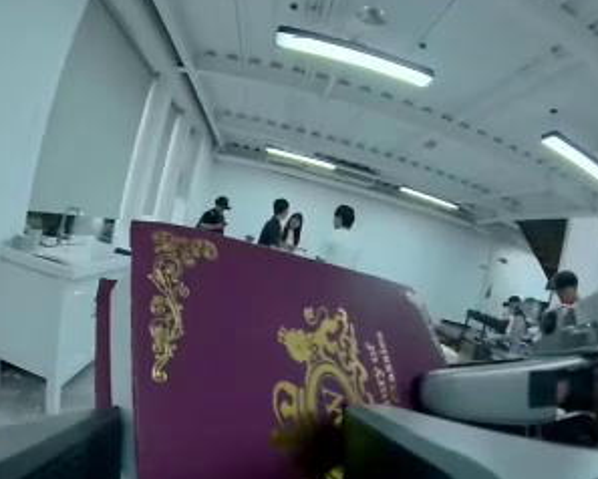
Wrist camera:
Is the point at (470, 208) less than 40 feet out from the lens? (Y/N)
Y.
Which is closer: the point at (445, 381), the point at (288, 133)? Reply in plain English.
The point at (445, 381), by the look of it.
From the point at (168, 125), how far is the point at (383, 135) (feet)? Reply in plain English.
Straight line: 9.6 feet.
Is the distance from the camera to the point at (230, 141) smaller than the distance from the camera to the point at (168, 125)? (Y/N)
N.
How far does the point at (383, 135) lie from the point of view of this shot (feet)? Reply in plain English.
It's about 14.0 feet away.
